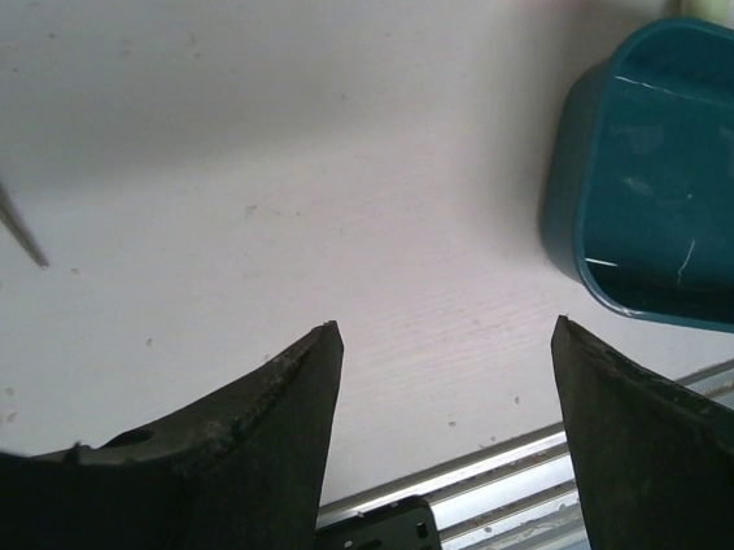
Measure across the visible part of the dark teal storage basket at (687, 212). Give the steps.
Real size ≈ 16.4 cm
Opposite edges: (679, 323), (720, 27)
Size in pixels = √((720 - 679)² + (323 - 27)²) = 299 px
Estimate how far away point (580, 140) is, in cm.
28.1
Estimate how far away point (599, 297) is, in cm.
27.7
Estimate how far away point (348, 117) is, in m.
0.297
